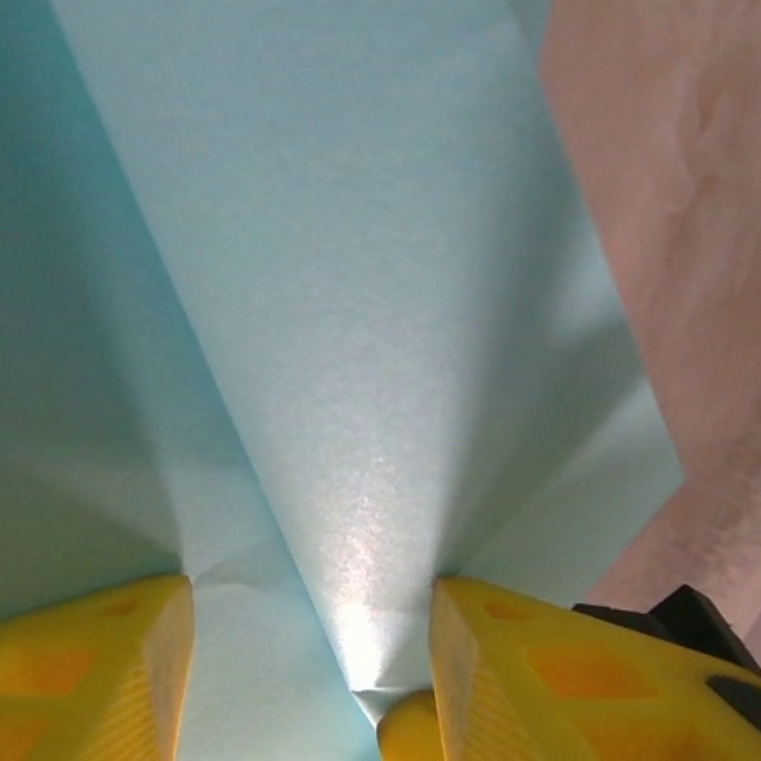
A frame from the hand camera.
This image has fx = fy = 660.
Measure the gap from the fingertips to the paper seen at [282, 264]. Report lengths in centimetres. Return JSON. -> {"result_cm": 5.0}
